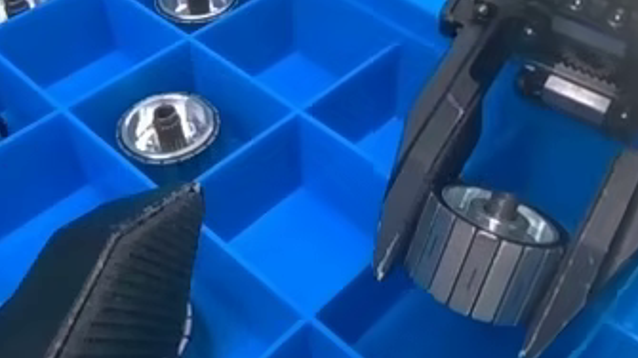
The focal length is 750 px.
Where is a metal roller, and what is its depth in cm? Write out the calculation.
Pixel: (484, 250)
Endpoints: (421, 217), (543, 287)
Apparent size = sqrt((543 - 421)^2 + (287 - 217)^2) = 141 px
Actual size ≈ 3.3 cm
Distance = focal length * actual size / apparent size = 750 * 3.3 / 141 = 17.6 cm
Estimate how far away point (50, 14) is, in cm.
28.9
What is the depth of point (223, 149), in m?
0.266
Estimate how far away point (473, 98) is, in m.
0.199
